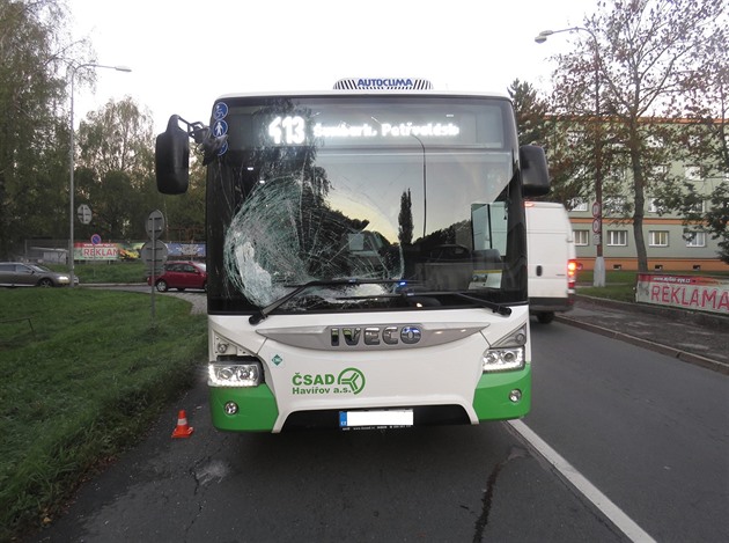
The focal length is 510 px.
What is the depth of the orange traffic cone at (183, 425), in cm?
483.2
